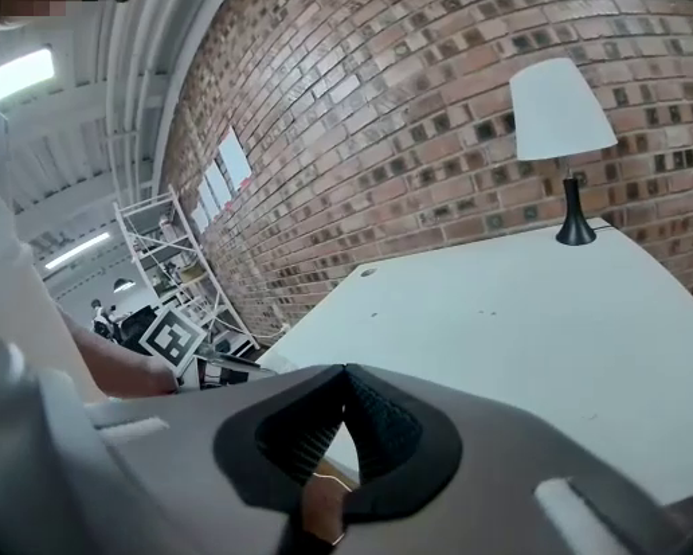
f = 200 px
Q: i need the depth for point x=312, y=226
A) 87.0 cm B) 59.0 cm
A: A)
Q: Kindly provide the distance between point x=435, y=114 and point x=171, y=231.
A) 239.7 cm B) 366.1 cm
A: A)
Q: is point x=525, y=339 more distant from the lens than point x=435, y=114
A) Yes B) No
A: B)
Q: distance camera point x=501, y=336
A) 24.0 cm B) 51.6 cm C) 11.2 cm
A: A)
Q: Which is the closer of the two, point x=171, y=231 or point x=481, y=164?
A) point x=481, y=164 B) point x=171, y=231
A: A)
